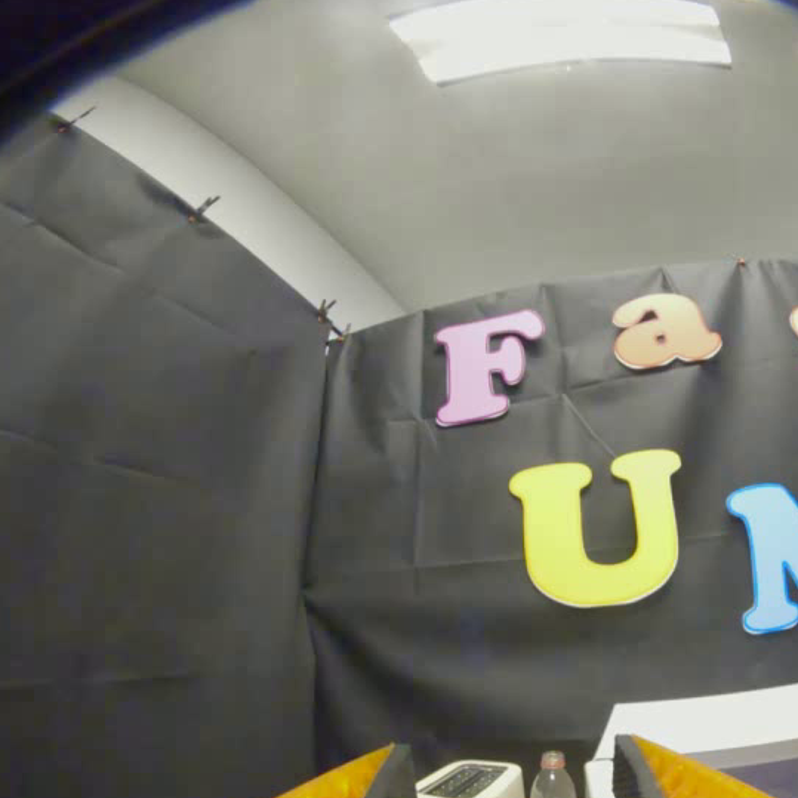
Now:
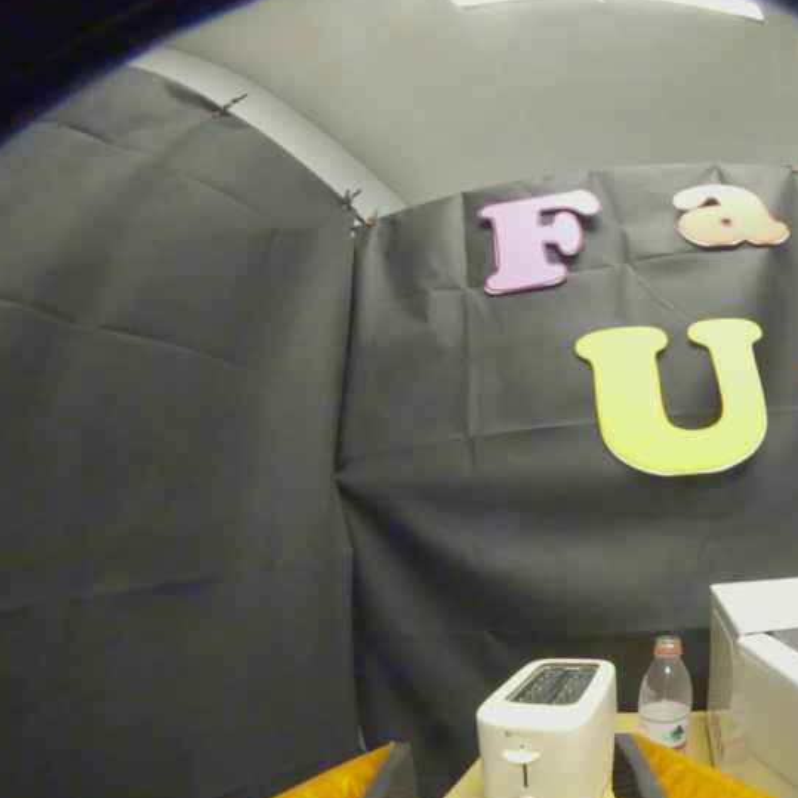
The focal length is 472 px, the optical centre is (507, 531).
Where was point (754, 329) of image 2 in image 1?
[674, 459]
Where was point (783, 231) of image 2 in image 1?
[716, 343]
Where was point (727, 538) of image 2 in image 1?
[645, 656]
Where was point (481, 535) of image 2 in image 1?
[423, 652]
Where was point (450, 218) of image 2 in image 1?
[411, 340]
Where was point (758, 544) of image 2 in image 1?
[674, 661]
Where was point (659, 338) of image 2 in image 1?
[584, 474]
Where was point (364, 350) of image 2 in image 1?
[330, 477]
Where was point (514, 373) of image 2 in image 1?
[456, 506]
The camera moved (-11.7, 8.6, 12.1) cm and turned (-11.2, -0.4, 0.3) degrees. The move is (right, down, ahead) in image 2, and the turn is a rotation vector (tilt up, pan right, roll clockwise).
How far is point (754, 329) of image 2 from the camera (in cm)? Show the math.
Same point in image 1: (674, 459)
Lens distortion: too large to triangulate
Depth ≈ 74.0 cm
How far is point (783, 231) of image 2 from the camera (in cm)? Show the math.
Same point in image 1: (716, 343)
Lens distortion: too large to triangulate
Depth ≈ 71.7 cm
